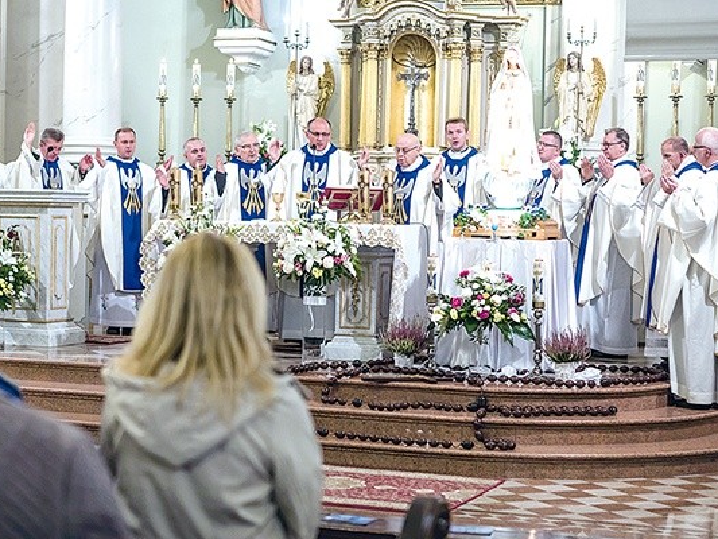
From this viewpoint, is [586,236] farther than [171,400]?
Yes

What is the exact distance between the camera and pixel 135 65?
1515cm

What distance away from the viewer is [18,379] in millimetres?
9896

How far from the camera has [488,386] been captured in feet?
28.9

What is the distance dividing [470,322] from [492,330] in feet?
1.32

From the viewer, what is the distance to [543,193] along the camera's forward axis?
1091cm

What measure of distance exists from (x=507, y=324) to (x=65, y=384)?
292 centimetres

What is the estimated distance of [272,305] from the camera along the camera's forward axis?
444 inches

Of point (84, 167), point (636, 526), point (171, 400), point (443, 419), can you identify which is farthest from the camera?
point (84, 167)

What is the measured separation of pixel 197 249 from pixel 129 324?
9641 millimetres

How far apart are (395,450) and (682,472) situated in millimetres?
1655

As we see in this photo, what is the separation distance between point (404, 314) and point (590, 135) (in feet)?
12.7

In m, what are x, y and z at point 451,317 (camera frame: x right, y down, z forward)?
(0.58, 0.30, 9.11)

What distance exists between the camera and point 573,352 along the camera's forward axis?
9.10 metres

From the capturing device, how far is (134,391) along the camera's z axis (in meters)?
2.69

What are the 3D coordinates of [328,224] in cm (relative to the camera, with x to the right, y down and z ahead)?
(-21, -30, 977)

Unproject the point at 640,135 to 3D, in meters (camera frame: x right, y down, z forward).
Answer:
(2.34, -1.12, 12.27)

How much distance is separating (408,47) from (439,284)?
4137 mm

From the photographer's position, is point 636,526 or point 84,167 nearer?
point 636,526

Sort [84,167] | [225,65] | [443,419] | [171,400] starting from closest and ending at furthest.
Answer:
[171,400] < [443,419] < [84,167] < [225,65]

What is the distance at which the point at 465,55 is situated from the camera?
13.1 m

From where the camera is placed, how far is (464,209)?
35.4 ft

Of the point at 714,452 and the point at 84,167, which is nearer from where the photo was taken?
the point at 714,452
